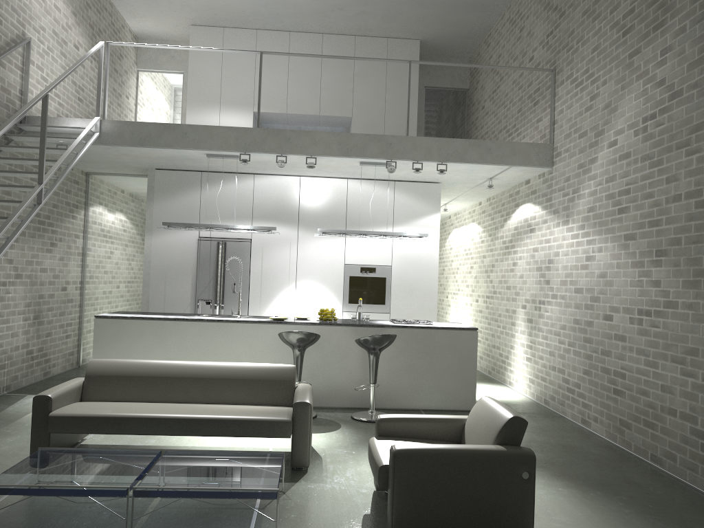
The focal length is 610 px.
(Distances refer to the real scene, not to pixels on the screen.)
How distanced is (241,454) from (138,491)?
889mm

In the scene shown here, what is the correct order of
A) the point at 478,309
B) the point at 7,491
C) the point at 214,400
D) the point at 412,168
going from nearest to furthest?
1. the point at 7,491
2. the point at 214,400
3. the point at 412,168
4. the point at 478,309

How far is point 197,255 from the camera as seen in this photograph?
885 centimetres

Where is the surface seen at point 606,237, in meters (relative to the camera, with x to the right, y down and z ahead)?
(2.59, -0.27, 6.19)

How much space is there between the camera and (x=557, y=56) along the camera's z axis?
25.1 ft

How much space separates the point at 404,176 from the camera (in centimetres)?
872

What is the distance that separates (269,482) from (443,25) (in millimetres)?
9171

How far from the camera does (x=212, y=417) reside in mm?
4590

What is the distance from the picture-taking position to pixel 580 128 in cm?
691

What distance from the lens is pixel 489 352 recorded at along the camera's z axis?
33.1 feet

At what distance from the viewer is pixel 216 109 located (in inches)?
434

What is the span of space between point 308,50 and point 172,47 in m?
4.19

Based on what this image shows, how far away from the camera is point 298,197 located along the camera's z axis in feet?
29.4

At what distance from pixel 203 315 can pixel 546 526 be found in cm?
502

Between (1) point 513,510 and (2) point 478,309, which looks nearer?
(1) point 513,510

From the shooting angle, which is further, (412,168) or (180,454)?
(412,168)

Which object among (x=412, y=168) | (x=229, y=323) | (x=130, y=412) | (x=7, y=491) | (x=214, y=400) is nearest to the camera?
(x=7, y=491)

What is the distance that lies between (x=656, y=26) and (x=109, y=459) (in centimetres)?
565

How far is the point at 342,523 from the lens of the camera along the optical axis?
370 cm

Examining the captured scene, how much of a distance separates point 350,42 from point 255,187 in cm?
398

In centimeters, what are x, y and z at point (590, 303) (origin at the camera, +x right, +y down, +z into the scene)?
(254, 42, 649)

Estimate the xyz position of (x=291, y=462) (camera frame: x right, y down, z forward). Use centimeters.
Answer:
(-46, 152, 467)

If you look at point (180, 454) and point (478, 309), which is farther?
point (478, 309)
